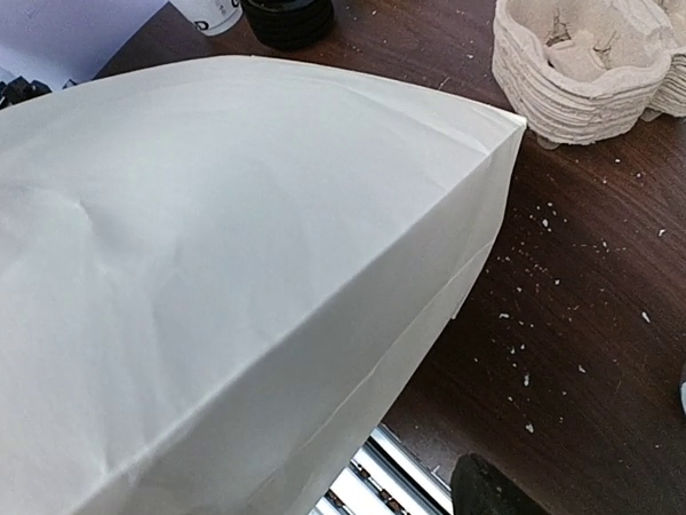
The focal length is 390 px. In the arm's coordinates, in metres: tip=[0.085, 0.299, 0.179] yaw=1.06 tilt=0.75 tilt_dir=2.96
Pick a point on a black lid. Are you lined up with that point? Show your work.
Black lid: at (282, 23)
Where the gripper would land if lowered vertically: (404, 420)
Offset right in the image ≈ -0.074 m
Offset up in the image ≈ 0.346 m
Image right, in the arm's axes = (cos(yaw), sin(yaw)) = (cos(1.06), sin(1.06)) = (0.489, 0.872)
Image up, in the arm's axes = (-sin(yaw), cos(yaw)) = (-0.872, 0.489)
Move = offset right × image right + offset up × image up = -0.074 × (0.489, 0.872) + 0.346 × (-0.872, 0.489) = (-0.338, 0.105) m
New position = tip + move = (0.085, 0.299) + (-0.338, 0.105) = (-0.253, 0.404) m
Distance to move = √((-0.338)² + 0.105²) = 0.354 m
Lined up (within 0.02 m)? 0.354 ≥ 0.02, so no
